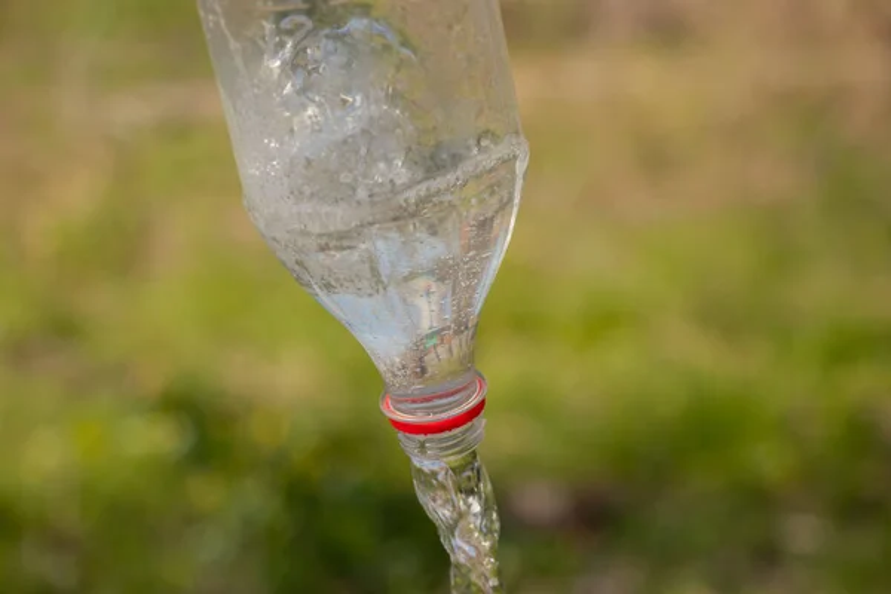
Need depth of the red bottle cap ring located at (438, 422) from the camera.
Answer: About 17 inches.
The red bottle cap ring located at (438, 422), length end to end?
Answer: About 1 inch.
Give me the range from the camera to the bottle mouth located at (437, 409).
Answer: About 17 inches.
